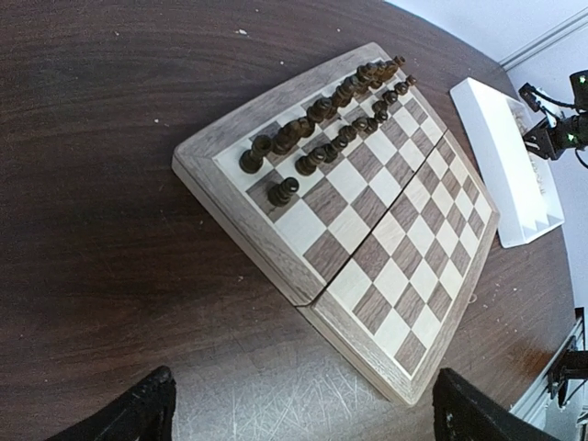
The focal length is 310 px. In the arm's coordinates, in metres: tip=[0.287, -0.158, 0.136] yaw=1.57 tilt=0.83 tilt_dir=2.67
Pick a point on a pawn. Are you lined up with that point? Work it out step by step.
Pawn: pixel (280, 193)
Where the gripper would land if lowered vertically: (226, 351)
Offset right in the image ~ 0.023 m
Offset up in the image ~ 0.107 m
Image right, in the arm's axes = (cos(yaw), sin(yaw)) = (cos(1.57), sin(1.57)) = (0.001, 1.000)
Image up, in the arm's axes = (-sin(yaw), cos(yaw)) = (-1.000, 0.001)
Move = offset right * image right + offset up * image up = 0.023 * (0.001, 1.000) + 0.107 * (-1.000, 0.001) = (-0.107, 0.023) m
Target = tip + move = (0.287, -0.158) + (-0.107, 0.023) = (0.180, -0.135) m
Length of the move = sqrt((-0.107)**2 + 0.023**2) = 0.109 m
Lined up (within 0.02 m)? 0.109 >= 0.02, so no
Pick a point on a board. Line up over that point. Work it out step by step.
Board: pixel (382, 216)
Where the gripper would land if lowered vertically: (226, 351)
Offset right in the image ~ 0.122 m
Offset up in the image ~ 0.111 m
Image right, in the arm's axes = (cos(yaw), sin(yaw)) = (cos(1.57), sin(1.57)) = (0.001, 1.000)
Image up, in the arm's axes = (-sin(yaw), cos(yaw)) = (-1.000, 0.001)
Move = offset right * image right + offset up * image up = 0.122 * (0.001, 1.000) + 0.111 * (-1.000, 0.001) = (-0.111, 0.122) m
Target = tip + move = (0.287, -0.158) + (-0.111, 0.122) = (0.176, -0.036) m
Length of the move = sqrt((-0.111)**2 + 0.122**2) = 0.165 m
Already lined up (within 0.02 m)? 0.165 >= 0.02, so no
